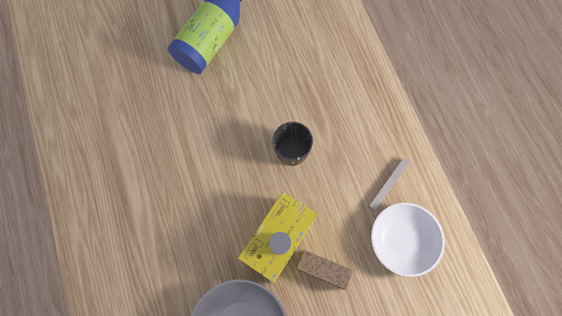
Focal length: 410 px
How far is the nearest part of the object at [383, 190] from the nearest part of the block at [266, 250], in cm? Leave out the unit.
8
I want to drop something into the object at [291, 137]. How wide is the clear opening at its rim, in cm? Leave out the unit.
5
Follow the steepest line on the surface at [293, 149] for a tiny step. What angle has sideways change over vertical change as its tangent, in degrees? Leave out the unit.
90
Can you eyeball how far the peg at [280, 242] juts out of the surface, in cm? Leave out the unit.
2
